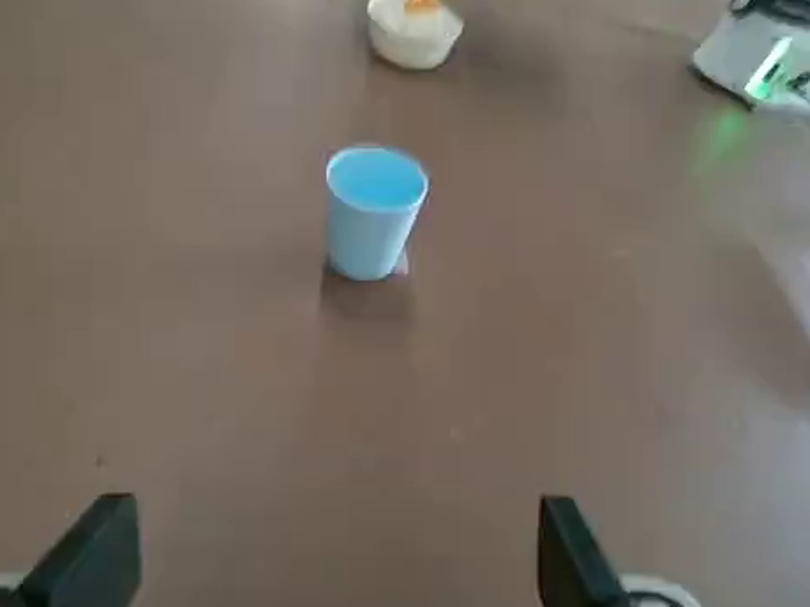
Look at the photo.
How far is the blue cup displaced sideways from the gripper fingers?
right: 0.1 centimeters
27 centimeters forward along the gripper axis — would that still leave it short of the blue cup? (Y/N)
Y
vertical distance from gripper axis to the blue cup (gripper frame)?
up: 7.8 centimeters
